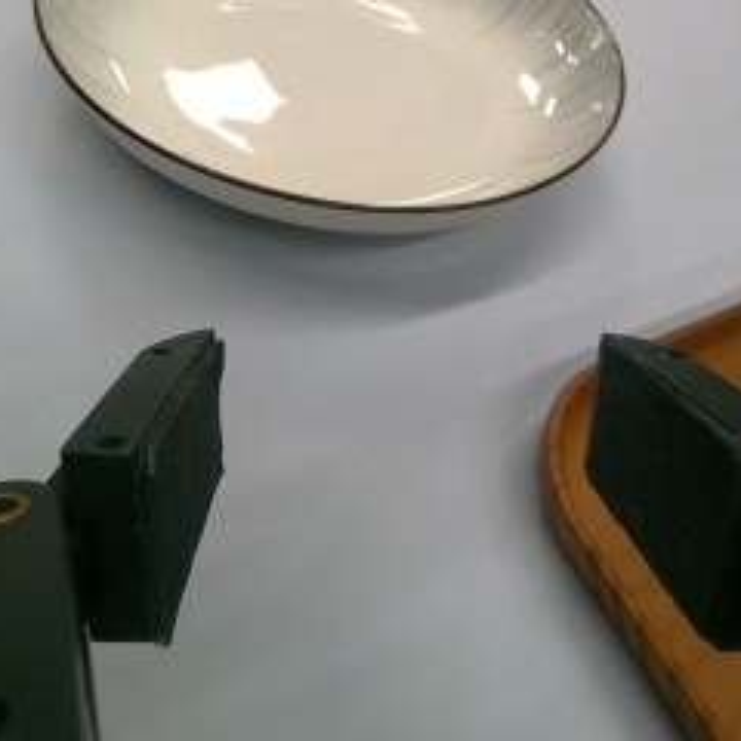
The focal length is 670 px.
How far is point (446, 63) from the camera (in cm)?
25.2
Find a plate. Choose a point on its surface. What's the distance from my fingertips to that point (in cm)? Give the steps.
Where the fingertips would meet: pixel (399, 382), depth ≈ 11.2 cm
Plate: pixel (347, 115), depth ≈ 22.8 cm
Ahead = object depth - fingertip depth = 22.8 - 11.2 = 11.6 cm
Right of the fingertips ≈ -0.7 cm
Down from the fingertips ≈ -8.9 cm
Distance = √(ahead² + right² + down²) = √(11.6² + (-0.7)² + (-8.9)²) = 14.6 cm
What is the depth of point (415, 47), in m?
0.253
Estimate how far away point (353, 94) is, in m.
0.235
